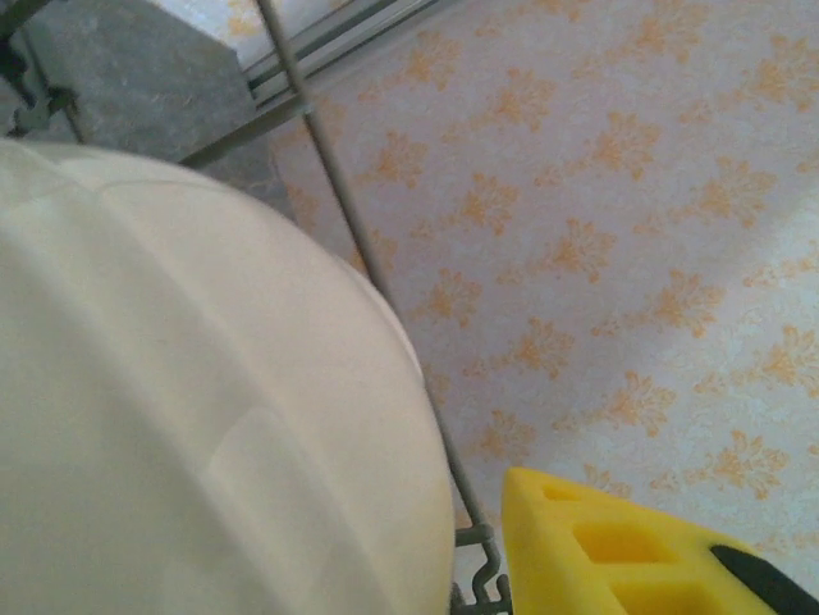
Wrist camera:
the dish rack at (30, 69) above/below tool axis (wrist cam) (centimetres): 7.0 up
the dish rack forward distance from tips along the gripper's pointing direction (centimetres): 10.7
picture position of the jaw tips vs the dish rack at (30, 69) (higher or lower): lower
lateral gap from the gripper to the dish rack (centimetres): 12.4 left
